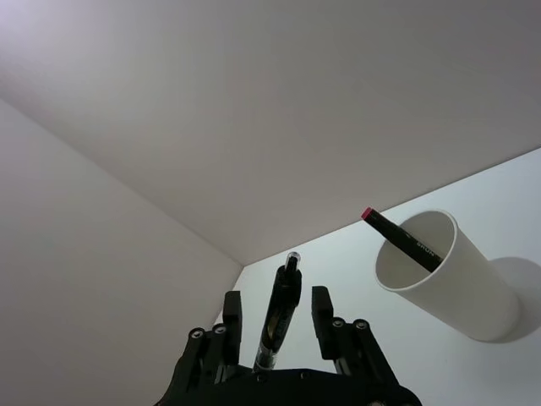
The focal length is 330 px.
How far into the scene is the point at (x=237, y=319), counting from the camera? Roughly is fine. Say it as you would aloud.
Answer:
Six inches.
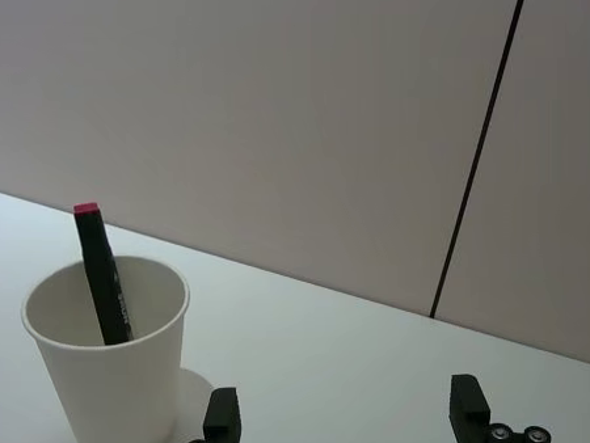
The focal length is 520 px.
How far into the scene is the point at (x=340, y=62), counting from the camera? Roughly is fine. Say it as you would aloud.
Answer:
Sixteen inches.
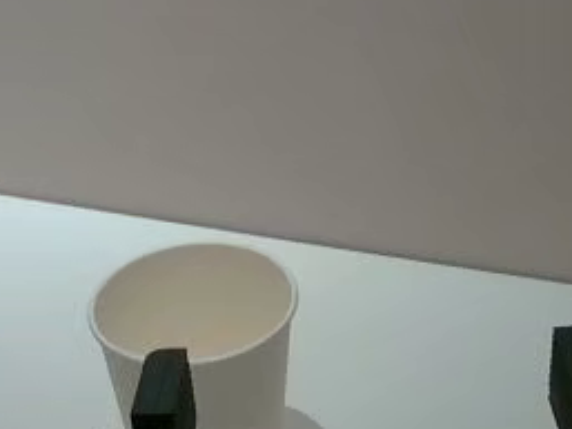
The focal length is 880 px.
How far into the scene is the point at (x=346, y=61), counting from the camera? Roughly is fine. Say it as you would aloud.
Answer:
Twenty-two inches.
